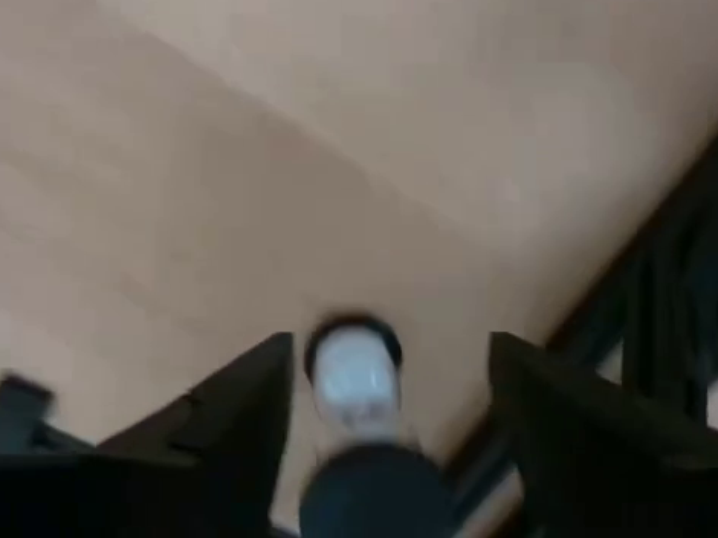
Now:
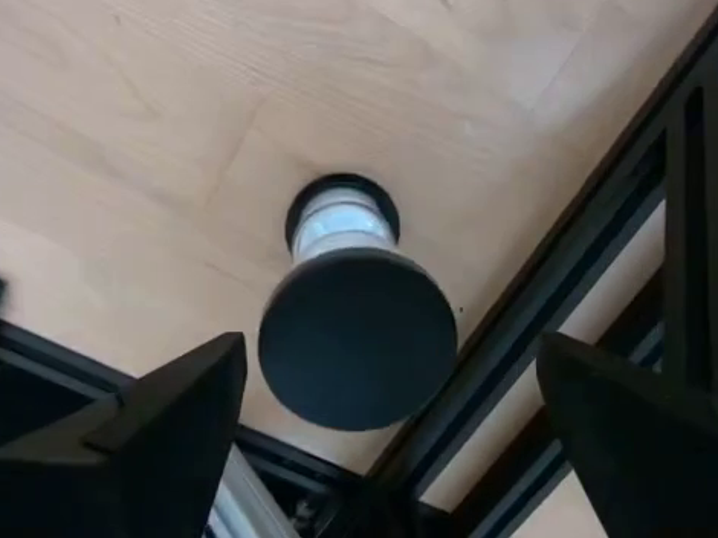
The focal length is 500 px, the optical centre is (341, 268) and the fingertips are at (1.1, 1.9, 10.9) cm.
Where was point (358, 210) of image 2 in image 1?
[369, 352]
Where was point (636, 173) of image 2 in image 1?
[599, 329]
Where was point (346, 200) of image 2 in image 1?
[357, 342]
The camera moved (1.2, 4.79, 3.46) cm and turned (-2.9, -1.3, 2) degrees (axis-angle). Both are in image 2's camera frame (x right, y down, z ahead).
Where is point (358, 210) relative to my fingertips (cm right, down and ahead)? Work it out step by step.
In image 1: (369, 352)
Lens distortion: small
Corrected for the turn = (369, 352) rotated by (2.9, 1.3, -2) degrees = (383, 325)
Parallax in y = 325 - 210 = 115 px
Pixels from centre = 325 - 268 = 57 px
Depth = (focal length * move down - pixels from centre * move ahead) / parallax = (500 * 4.79 - 57 * 3.46) / 115 = (2395 - 197.22) / 115 = 2197.78 / 115 = 19.1 cm
Right of the camera = (x - centre x) * depth / focal length = (358 - 341) * 19.1 / 500 = 0.6 cm
Down from the camera = (y - centre y) * depth / focal length = (210 - 268) * 19.1 / 500 = -2.2 cm
Offset = (right, down, depth) - fingertips = (0.6, -2.2, 19.1) - (1.1, 1.9, 10.9) = (-0.5, -4.1, 8.2) cm
If I closed now, would that point be between the fingertips? no
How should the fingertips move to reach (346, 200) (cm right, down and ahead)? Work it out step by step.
In image 1: (357, 342)
Lens distortion: small
Corrected for the turn = (357, 342) rotated by (2.9, 1.3, -2) degrees = (370, 316)
Parallax in y = 316 - 200 = 116 px
Pixels from centre = 316 - 268 = 48 px
Depth = (focal length * move down - pixels from centre * move ahead) / parallax = (500 * 4.79 - 48 * 3.46) / 116 = (2395 - 166.08) / 116 = 2228.92 / 116 = 19.2 cm
Right of the camera = (x - centre x) * depth / focal length = (346 - 341) * 19.2 / 500 = 0.2 cm
Down from the camera = (y - centre y) * depth / focal length = (200 - 268) * 19.2 / 500 = -2.6 cm
Offset = (right, down, depth) - fingertips = (0.2, -2.6, 19.2) - (1.1, 1.9, 10.9) = (-0.9, -4.5, 8.3) cm
If I closed now, would that point be between the fingertips? no
